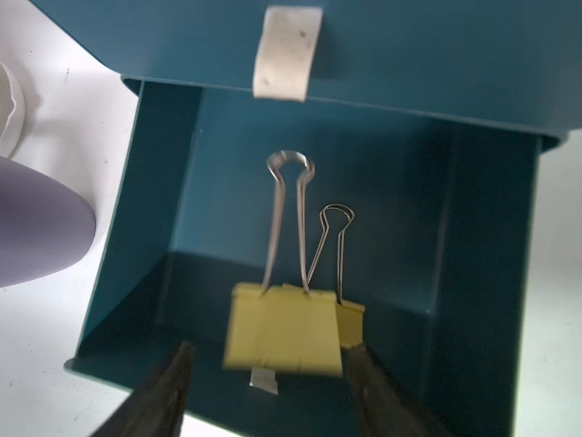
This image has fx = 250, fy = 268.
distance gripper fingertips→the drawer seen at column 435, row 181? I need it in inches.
5.6

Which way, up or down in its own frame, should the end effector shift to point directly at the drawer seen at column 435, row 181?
up

